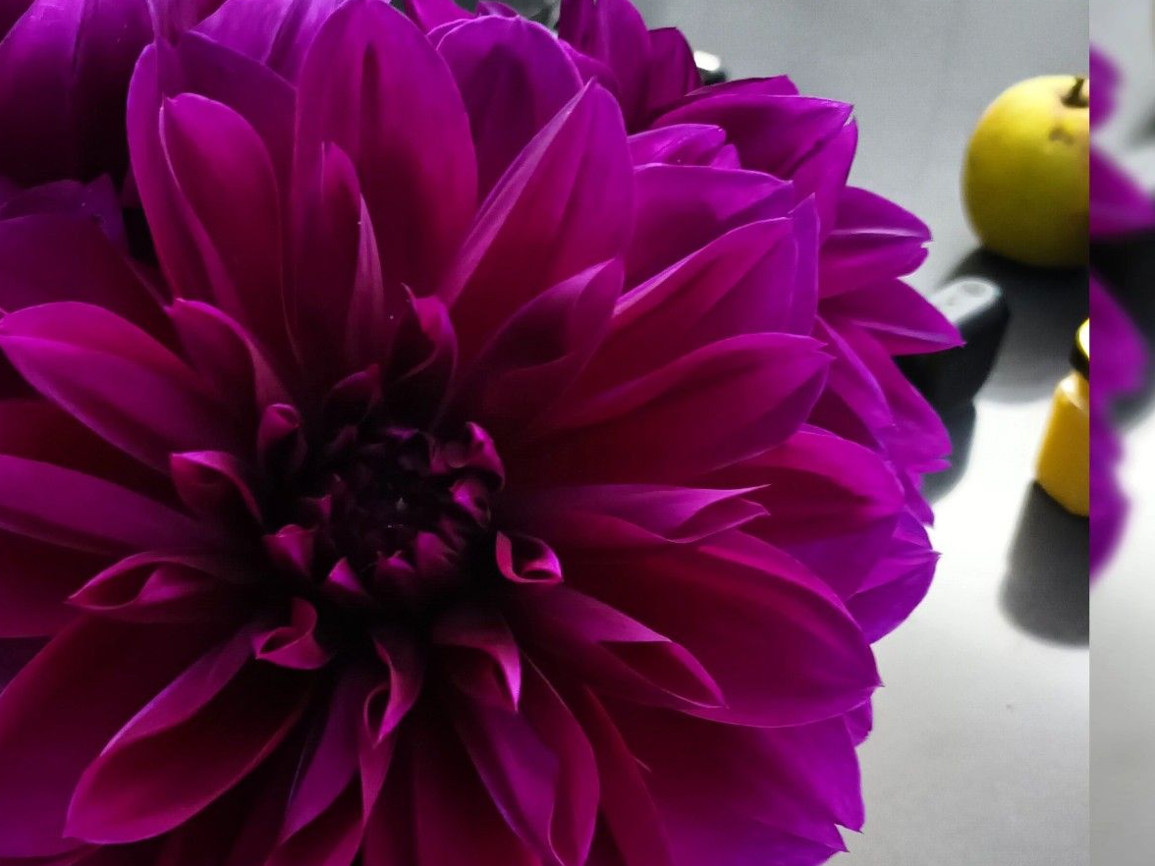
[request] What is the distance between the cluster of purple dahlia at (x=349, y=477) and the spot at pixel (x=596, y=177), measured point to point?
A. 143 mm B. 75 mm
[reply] B
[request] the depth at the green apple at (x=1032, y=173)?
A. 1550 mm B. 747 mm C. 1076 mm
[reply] B
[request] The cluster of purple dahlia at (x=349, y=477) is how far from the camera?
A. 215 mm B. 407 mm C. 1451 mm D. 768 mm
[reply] B
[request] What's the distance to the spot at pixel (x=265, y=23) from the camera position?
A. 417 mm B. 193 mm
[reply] A
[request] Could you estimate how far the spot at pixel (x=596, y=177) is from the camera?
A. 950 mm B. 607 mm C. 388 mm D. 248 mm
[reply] C
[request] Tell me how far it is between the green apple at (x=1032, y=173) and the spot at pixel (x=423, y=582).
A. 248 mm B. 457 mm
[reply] B
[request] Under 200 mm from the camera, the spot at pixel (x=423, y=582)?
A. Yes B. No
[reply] B
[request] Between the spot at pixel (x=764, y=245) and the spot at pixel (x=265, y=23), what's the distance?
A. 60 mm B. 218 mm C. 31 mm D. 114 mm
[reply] D
